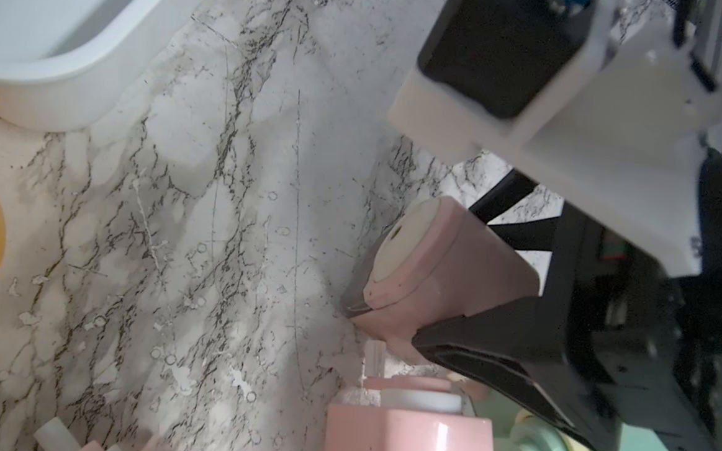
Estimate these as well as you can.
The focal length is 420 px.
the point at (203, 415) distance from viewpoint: 7.7 inches
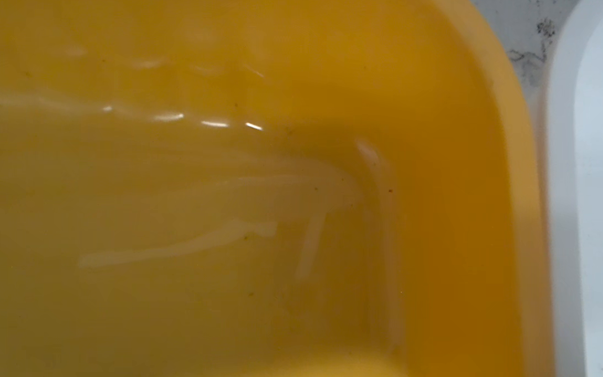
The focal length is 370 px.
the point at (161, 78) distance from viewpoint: 5.5 inches
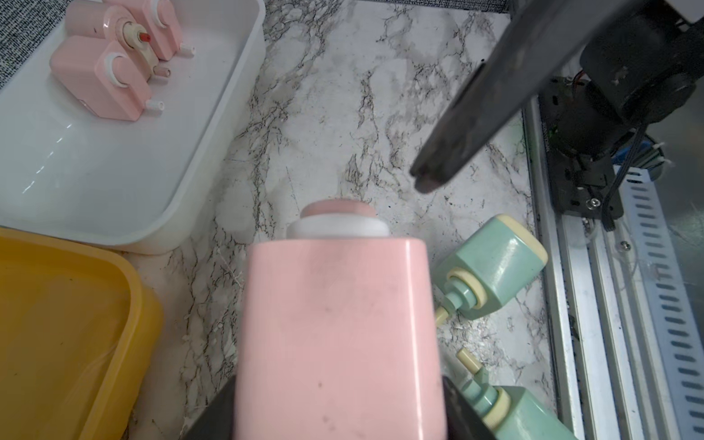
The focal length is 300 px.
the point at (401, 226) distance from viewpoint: 13.3 inches
